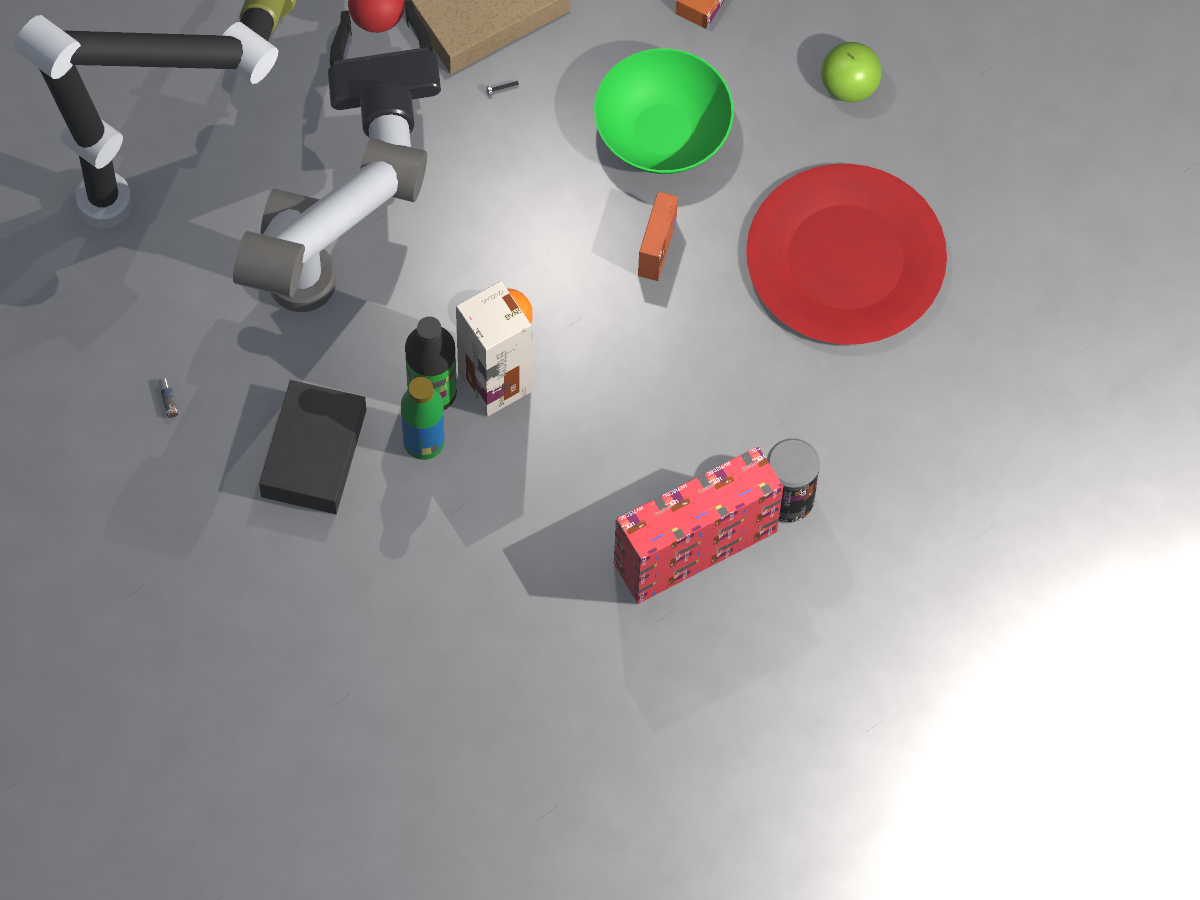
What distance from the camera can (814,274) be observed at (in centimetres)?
566.9

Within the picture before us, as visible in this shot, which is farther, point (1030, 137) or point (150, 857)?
point (1030, 137)

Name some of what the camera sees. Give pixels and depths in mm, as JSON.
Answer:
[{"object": "bottle", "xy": [432, 358], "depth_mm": 5453}]

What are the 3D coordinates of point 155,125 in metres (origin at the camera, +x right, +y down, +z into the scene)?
(-0.580, -0.423, 5.743)

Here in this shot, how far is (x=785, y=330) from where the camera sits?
564.1cm

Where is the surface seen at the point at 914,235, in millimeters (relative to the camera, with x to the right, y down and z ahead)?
(406, -277, 5686)

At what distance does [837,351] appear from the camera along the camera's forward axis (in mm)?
5631

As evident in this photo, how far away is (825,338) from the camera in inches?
221.29

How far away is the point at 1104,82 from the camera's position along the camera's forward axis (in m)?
5.790

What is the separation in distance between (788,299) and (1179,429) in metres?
0.525

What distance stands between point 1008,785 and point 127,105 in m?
1.455

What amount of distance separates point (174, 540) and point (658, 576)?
0.611 m

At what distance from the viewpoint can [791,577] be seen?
5.507 metres

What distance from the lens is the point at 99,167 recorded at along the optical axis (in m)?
5.522

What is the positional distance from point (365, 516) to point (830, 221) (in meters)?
0.724

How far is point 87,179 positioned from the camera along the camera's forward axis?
5.591 meters
